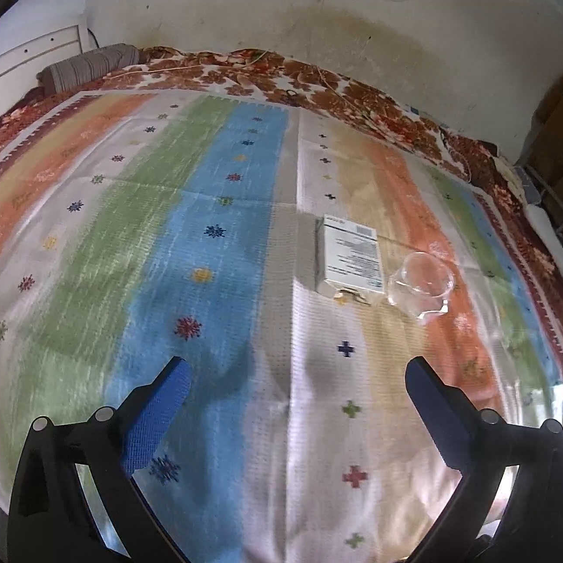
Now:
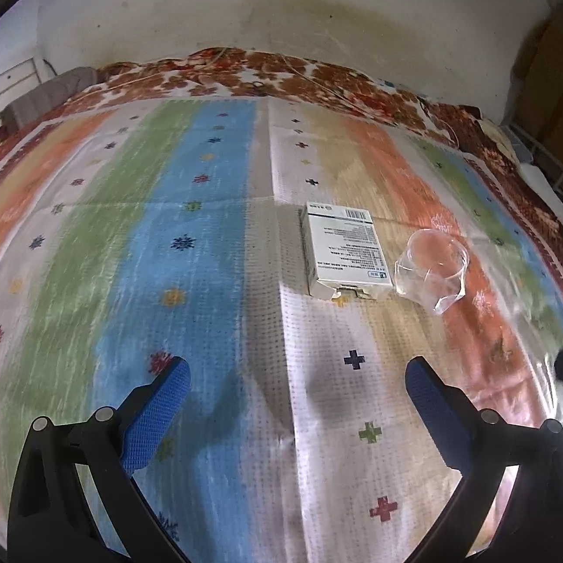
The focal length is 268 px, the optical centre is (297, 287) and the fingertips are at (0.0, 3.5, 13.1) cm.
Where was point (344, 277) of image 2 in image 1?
[347, 281]
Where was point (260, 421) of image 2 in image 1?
[264, 385]
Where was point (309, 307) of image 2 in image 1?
[315, 301]
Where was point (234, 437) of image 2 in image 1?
[241, 395]
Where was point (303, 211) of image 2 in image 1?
[320, 221]
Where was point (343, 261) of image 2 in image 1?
[348, 268]
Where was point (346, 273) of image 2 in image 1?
[349, 278]
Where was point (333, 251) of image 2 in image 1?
[341, 259]
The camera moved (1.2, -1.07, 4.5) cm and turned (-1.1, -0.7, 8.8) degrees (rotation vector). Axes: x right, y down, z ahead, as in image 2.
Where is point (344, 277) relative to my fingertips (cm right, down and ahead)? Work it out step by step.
Match in image 1: (347, 281)
Lens distortion: small
With the camera's turn undone = (347, 281) rotated by (1.1, 0.7, -8.8) degrees = (349, 268)
Disparity in y = 268 − 277 = -9 px, too small to triangulate
Estimated depth ≈ 21.3 cm
Right of the camera = (x − centre x) × depth / focal length = (344 − 297) × 21.3 / 268 = 3.7 cm
Down from the camera = (y − centre y) × depth / focal length = (277 − 287) × 21.3 / 268 = -0.8 cm
From the fingertips = (right, down, depth) − fingertips = (3.7, -0.8, 21.3) − (0.0, 3.5, 13.1) = (3.7, -4.3, 8.2) cm
Is that point where the fingertips would close? no
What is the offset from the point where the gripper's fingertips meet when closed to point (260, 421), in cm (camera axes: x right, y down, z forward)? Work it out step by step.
Match in image 1: (264, 385)
Lens distortion: too large to triangulate
Estimated depth ≈ 15.5 cm
Right of the camera ≈ -2.4 cm
Down from the camera ≈ 8.6 cm
From the fingertips = (right, down, depth) − fingertips = (-2.4, 8.6, 15.5) − (0.0, 3.5, 13.1) = (-2.4, 5.1, 2.4) cm
Is that point where the fingertips would close? no
